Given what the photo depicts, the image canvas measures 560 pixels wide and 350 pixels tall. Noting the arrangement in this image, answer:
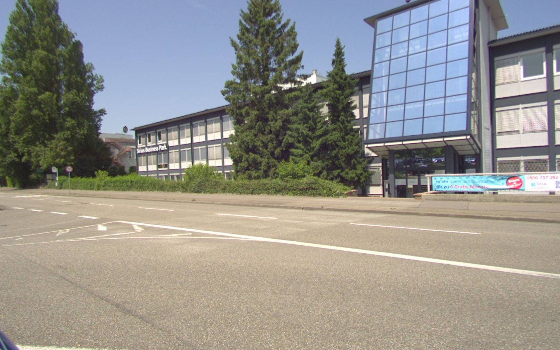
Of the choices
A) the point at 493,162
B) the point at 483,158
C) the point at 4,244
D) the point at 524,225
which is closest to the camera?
the point at 4,244

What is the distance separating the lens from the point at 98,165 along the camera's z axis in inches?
2308

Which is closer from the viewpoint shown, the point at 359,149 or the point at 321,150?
the point at 321,150

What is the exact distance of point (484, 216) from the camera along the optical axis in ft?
37.5

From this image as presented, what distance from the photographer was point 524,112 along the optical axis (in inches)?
938

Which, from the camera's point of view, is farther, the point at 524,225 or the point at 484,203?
the point at 484,203

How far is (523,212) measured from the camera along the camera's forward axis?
12.1 meters

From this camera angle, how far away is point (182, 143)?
49010 millimetres

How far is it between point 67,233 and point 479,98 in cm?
2346

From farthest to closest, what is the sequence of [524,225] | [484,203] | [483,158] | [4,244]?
[483,158] > [484,203] > [524,225] > [4,244]

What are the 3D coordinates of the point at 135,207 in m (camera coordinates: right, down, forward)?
(-8.39, 1.86, 18.83)

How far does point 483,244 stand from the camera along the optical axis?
719 cm

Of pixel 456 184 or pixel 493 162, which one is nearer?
pixel 456 184

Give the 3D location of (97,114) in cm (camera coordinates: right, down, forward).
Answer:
(-3727, -1201, 6578)

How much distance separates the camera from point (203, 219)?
41.3 feet

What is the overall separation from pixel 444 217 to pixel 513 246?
5432mm

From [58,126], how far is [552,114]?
59073mm

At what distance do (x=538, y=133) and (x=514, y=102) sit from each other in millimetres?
2558

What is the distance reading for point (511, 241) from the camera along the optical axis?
740 cm

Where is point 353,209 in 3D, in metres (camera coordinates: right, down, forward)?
(3.12, 1.44, 14.37)

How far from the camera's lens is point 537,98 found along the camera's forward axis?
23.3 meters

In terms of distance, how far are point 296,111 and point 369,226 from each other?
21.8 m

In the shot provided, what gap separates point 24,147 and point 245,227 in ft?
179
